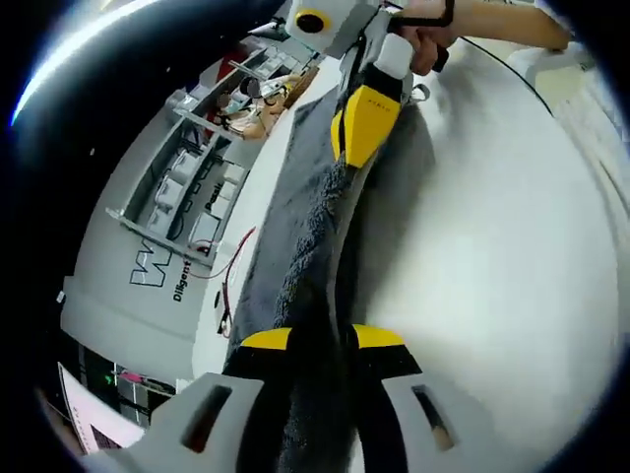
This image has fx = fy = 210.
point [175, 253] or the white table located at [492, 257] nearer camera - The white table located at [492, 257]
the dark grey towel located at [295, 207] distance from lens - 29.0cm
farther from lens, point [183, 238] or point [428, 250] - Point [183, 238]
